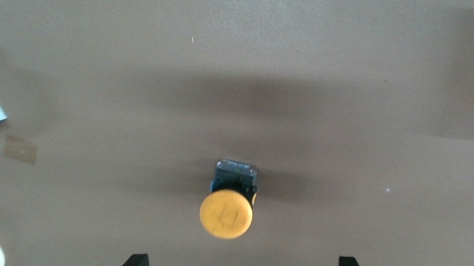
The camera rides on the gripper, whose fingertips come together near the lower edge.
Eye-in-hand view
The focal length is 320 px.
The gap from the gripper tips to the yellow button at (226,213) is around 7.4 centimeters.
